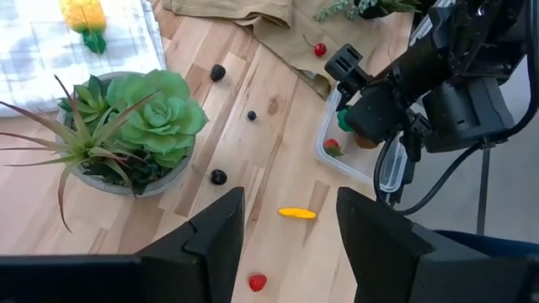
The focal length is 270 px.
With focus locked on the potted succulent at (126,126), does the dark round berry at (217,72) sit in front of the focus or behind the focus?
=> behind the focus
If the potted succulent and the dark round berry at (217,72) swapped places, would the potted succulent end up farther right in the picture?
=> yes
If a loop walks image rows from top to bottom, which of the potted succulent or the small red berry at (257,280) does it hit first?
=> the potted succulent
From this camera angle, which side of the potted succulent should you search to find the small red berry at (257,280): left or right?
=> right
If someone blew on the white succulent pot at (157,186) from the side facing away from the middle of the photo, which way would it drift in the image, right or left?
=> right
